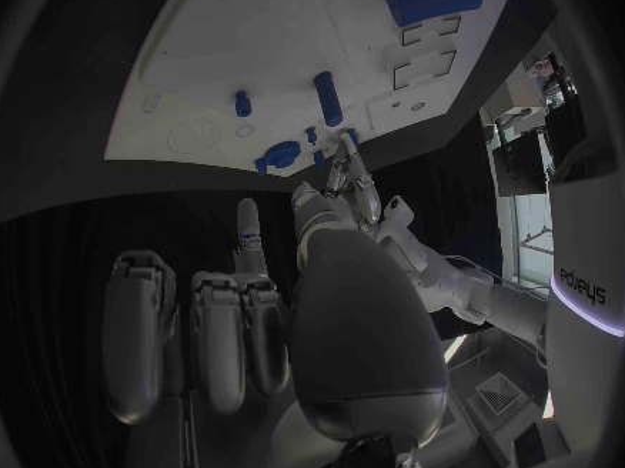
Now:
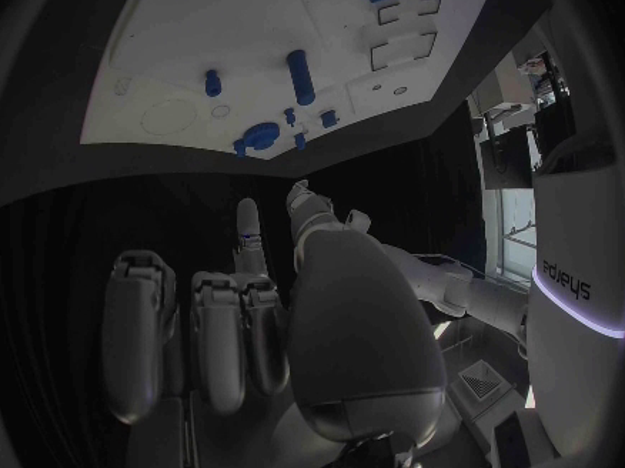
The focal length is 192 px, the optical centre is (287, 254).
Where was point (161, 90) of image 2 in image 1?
[189, 109]
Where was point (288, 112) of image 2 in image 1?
[310, 130]
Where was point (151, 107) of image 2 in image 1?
[178, 126]
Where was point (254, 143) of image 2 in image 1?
[275, 161]
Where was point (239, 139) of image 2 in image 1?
[260, 157]
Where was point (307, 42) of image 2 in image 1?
[334, 63]
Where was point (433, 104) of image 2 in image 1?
[447, 117]
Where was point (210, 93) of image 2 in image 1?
[240, 114]
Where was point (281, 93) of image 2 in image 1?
[305, 113]
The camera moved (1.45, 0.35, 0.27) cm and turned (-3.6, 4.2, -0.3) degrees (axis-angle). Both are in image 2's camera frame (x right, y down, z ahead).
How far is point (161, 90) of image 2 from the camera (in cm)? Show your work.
In image 1: (189, 109)
Lens distortion: too large to triangulate
Depth ≈ 12.8 cm
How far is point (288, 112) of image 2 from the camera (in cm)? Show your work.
In image 1: (310, 130)
Lens distortion: too large to triangulate
Depth ≈ 24.8 cm
